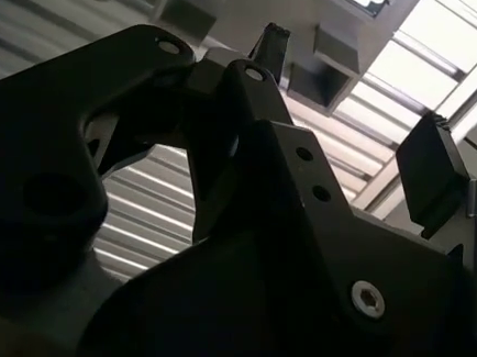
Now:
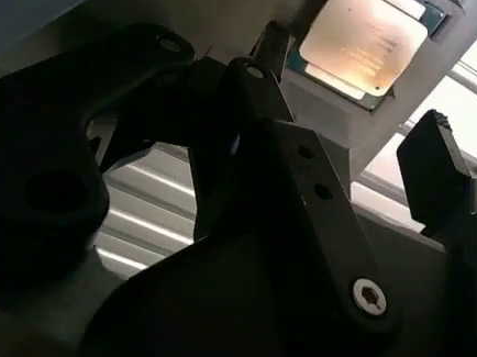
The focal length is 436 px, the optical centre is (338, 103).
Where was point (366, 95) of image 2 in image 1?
[370, 2]
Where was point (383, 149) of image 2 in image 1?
[381, 52]
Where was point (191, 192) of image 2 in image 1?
hidden
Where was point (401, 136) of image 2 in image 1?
[395, 44]
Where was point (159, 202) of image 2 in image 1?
hidden
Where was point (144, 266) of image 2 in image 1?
hidden
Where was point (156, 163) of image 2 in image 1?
hidden
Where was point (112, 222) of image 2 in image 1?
hidden
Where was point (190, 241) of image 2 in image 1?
hidden
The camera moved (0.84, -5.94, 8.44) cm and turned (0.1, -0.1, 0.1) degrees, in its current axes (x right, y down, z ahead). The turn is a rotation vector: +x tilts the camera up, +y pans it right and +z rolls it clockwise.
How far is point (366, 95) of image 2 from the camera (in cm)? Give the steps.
In image 1: (370, 2)
Lens distortion: small
Corrected for the turn = (370, 2) rotated by (-0.1, 0.1, -0.1) degrees = (371, 3)
Shift in y = 3 − 95 = -92 px
Pixels from centre = 3 − 103 = -100 px
Depth = (focal length × move down − pixels from centre × move ahead) / shift = (436 × (-5.94) − (-100) × 8.44) / (-92) = (-2589.84 − (-844)) / (-92) = -1745.84 / (-92) = 19.0 cm
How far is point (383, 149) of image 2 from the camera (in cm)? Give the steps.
In image 1: (381, 52)
Lens distortion: small
Corrected for the turn = (381, 52) rotated by (-0.1, 0.1, -0.1) degrees = (382, 53)
Shift in y = 53 − 149 = -96 px
Pixels from centre = 53 − 103 = -50 px
Depth = (focal length × move down − pixels from centre × move ahead) / shift = (436 × (-5.94) − (-50) × 8.44) / (-96) = (-2589.84 − (-422)) / (-96) = -2167.84 / (-96) = 22.6 cm
